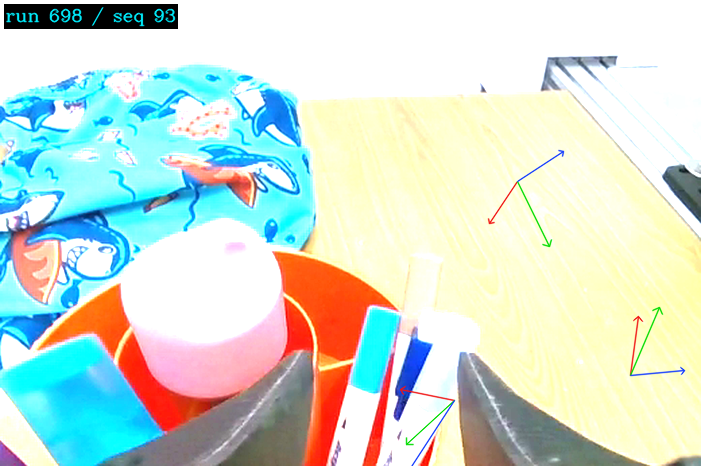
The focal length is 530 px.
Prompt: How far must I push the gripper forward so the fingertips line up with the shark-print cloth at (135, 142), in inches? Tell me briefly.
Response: 8.9 inches or so.

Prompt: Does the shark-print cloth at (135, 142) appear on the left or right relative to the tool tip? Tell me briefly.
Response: left

